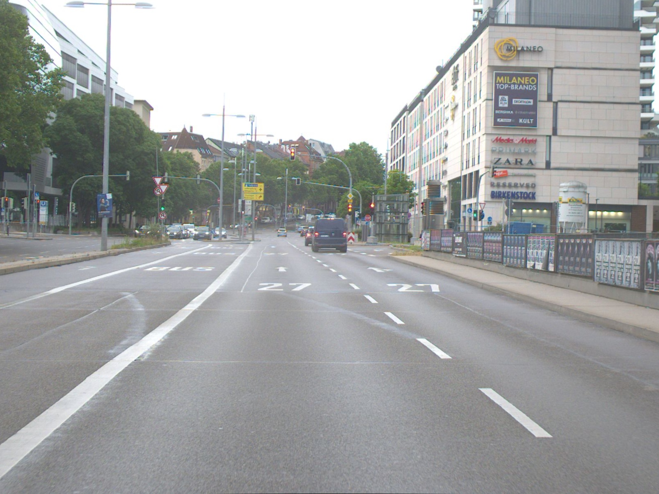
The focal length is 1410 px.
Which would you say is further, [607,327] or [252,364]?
[607,327]

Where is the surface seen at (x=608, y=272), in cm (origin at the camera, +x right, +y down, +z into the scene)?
(574, 52, 2908)

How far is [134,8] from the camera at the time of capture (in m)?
71.0

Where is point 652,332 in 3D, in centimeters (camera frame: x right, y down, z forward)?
(450, 119, 1970)

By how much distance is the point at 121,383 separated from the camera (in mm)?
13684

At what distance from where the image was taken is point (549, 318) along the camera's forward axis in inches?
991

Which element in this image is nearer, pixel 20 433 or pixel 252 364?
pixel 20 433

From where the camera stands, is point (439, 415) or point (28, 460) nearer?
point (28, 460)

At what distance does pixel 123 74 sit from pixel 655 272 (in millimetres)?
49267

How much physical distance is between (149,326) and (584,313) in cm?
770

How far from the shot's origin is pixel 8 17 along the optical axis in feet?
251

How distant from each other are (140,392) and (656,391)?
4920 mm

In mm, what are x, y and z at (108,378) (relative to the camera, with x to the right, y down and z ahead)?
(-2214, 1310, 14150)

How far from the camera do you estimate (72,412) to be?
1161 centimetres

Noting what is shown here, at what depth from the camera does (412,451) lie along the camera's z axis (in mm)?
9726

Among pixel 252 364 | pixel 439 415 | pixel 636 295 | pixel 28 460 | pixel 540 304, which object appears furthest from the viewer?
pixel 540 304

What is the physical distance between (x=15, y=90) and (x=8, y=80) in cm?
88

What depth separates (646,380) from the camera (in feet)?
48.8

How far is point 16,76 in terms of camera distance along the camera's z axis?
7788cm

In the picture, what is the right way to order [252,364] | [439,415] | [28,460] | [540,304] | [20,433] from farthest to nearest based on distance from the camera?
[540,304] → [252,364] → [439,415] → [20,433] → [28,460]

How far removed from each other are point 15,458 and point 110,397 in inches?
133

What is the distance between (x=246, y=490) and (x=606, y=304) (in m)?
19.7

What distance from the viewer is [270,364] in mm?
15702
